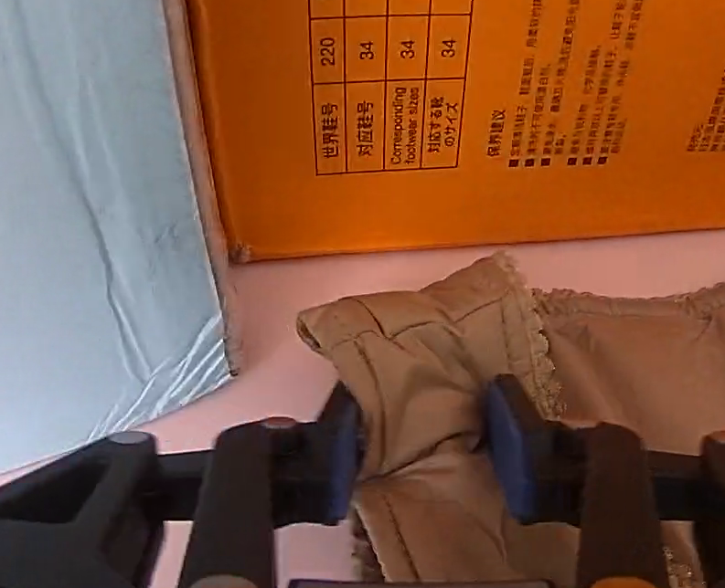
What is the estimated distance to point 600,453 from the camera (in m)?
0.097

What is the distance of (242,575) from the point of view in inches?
2.65

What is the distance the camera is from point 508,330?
0.511 feet

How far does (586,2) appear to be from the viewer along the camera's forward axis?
0.179 metres

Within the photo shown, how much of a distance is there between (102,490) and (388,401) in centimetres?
7.8

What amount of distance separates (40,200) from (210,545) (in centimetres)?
9.9

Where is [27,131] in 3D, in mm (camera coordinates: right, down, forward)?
(-70, -32, 128)

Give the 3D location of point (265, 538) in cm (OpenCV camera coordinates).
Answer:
(-1.1, 2.8, 7.5)

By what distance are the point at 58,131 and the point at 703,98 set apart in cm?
19.8

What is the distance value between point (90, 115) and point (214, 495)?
0.087m

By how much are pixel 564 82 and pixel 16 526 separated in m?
0.190

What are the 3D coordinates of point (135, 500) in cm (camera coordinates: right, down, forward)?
(-3.0, 2.8, 8.5)

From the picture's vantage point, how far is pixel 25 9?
111 mm

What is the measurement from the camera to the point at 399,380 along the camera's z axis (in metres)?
0.151

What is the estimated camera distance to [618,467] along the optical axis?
92 mm

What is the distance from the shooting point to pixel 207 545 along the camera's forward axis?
0.074 meters

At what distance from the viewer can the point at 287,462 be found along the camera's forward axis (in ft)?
0.347
